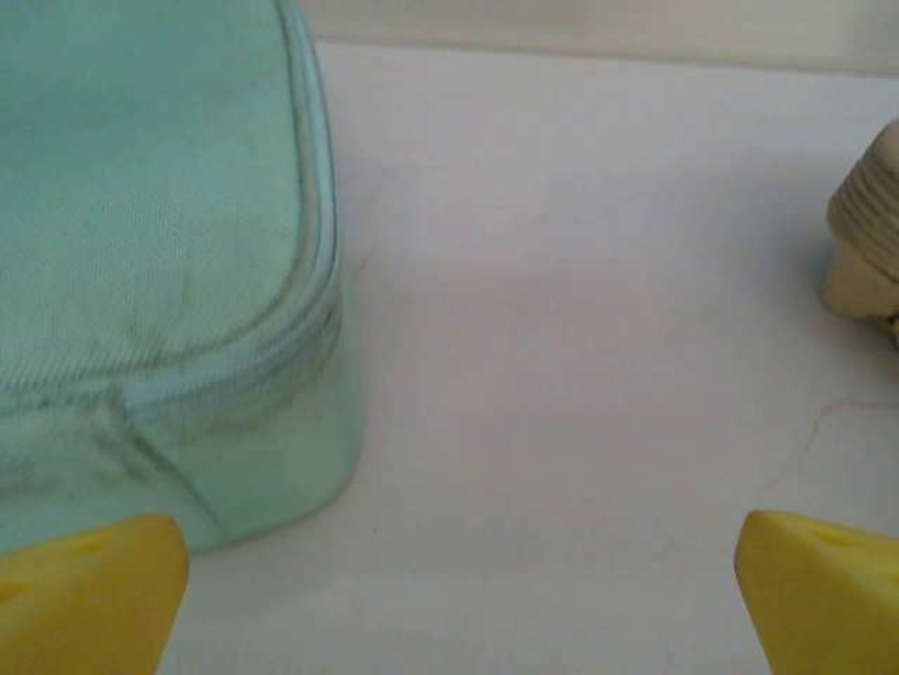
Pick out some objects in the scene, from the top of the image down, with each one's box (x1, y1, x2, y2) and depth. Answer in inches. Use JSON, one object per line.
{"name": "mint green zippered case", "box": [0, 0, 361, 548], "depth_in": 4.8}
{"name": "brown ridged object", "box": [820, 120, 899, 339], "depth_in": 9.0}

